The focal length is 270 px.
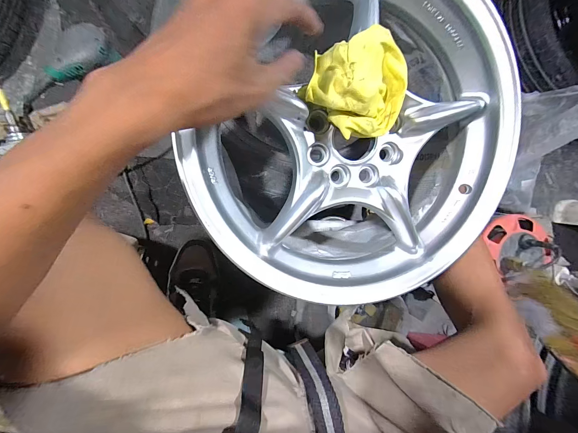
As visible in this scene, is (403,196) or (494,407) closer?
(403,196)

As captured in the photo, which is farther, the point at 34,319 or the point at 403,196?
the point at 403,196

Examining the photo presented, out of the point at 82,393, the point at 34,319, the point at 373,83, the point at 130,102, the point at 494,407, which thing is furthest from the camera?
the point at 494,407

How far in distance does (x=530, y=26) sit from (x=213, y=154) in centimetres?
79.4

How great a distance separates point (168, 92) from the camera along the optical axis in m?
0.155

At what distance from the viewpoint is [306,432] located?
0.296 m

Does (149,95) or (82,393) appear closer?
(149,95)

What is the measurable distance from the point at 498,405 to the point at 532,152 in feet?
1.624

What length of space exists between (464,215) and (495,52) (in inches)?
7.79

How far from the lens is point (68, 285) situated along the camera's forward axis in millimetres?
220

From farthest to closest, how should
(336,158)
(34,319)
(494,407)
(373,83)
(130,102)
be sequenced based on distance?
(494,407) > (336,158) > (373,83) > (34,319) > (130,102)

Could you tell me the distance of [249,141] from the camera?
0.498 metres

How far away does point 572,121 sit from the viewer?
51.4 cm

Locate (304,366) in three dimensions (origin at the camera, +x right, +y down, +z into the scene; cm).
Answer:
(2.2, 21.8, 39.6)

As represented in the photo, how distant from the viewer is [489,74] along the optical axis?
0.334 meters

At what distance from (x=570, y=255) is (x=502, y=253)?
13.74 inches

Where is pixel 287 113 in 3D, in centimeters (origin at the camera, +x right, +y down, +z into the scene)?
(-0.2, -11.6, 30.6)

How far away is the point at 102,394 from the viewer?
239mm

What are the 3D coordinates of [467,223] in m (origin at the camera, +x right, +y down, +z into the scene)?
(0.239, 0.009, 0.364)

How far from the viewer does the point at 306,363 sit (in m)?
0.402

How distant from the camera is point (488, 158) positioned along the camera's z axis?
0.356 m

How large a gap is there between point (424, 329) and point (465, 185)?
18.36 inches

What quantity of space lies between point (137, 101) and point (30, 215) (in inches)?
3.27
